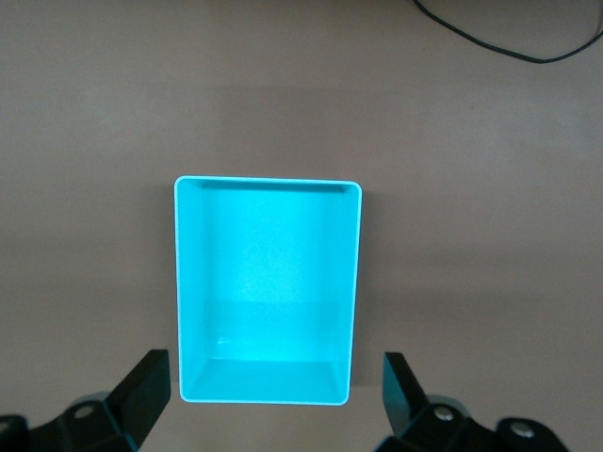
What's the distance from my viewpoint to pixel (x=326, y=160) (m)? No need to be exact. I'd estimate 0.55 m.
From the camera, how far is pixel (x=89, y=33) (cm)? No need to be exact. I'd estimate 52 cm.
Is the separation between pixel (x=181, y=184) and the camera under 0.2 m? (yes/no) no
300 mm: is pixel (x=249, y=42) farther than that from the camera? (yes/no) yes
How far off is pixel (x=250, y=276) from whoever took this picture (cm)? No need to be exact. I'd say 58 cm.
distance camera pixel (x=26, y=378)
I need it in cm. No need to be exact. The depth is 61 cm.
